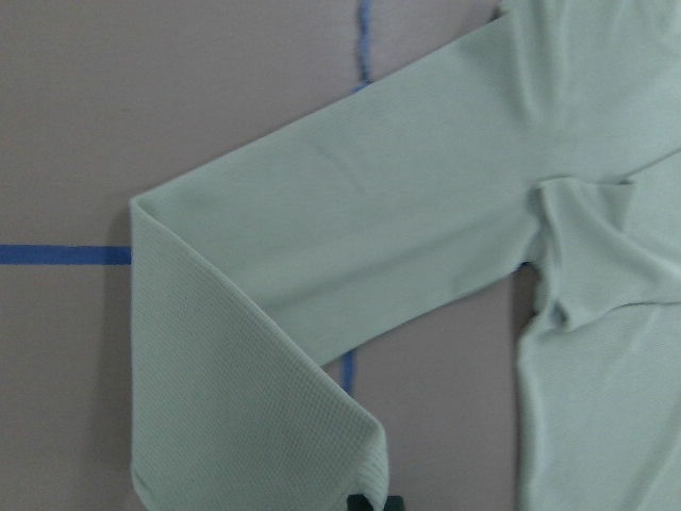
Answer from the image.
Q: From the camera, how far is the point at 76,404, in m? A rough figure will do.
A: Roughly 0.25 metres from the viewpoint.
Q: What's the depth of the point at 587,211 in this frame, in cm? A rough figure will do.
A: Looks like 40 centimetres.
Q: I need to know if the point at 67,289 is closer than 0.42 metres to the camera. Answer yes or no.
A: yes
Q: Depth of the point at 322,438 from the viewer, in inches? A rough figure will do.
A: Looks like 8 inches.
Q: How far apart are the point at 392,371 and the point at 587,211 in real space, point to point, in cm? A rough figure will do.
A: It's about 22 centimetres.
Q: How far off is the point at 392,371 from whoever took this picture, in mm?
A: Depth: 327 millimetres.
